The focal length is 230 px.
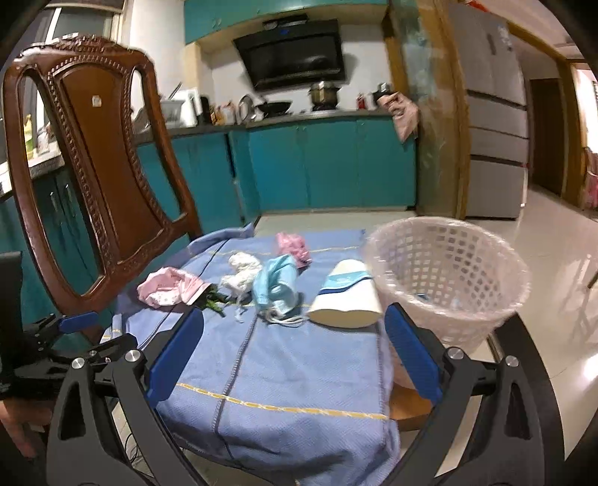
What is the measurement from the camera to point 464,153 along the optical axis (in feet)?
2.62

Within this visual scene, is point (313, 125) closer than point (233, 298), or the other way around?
point (233, 298)

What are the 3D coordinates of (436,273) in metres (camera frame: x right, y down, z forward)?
(0.306, 0.068, 0.433)

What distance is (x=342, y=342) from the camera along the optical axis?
0.808 feet

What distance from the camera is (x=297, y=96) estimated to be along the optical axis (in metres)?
1.82

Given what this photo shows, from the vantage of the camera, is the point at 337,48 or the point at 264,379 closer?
the point at 264,379

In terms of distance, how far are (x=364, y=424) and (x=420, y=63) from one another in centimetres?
174.3

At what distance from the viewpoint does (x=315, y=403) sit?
0.579 ft

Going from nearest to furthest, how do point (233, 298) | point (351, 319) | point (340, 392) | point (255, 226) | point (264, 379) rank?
point (340, 392) → point (264, 379) → point (351, 319) → point (233, 298) → point (255, 226)

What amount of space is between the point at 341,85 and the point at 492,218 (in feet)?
5.88

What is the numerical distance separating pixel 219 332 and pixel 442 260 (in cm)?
44.3

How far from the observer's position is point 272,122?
156.5 cm

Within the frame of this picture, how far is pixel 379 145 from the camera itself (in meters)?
1.50

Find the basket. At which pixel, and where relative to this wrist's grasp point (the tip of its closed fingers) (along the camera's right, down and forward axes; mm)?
[448,276], offset (327, 37, 285)

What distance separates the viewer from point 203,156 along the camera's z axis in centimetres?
111.3

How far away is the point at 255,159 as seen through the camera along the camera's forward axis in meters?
1.73

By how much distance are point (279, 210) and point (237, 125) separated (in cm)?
78.0

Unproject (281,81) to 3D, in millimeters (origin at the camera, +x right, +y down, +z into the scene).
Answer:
(-131, -1501, 1761)
